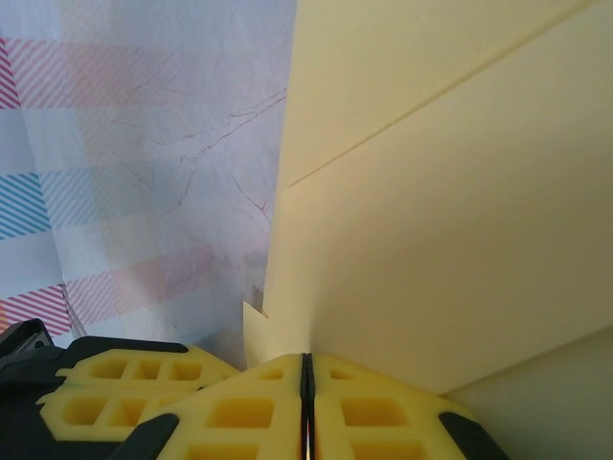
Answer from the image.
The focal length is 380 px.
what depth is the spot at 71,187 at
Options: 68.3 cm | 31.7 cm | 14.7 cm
31.7 cm

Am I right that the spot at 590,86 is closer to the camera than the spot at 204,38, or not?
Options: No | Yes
Yes

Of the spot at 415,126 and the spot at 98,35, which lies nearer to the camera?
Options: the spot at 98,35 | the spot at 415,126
the spot at 415,126

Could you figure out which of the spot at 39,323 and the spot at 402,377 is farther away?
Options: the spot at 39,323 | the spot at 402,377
the spot at 39,323

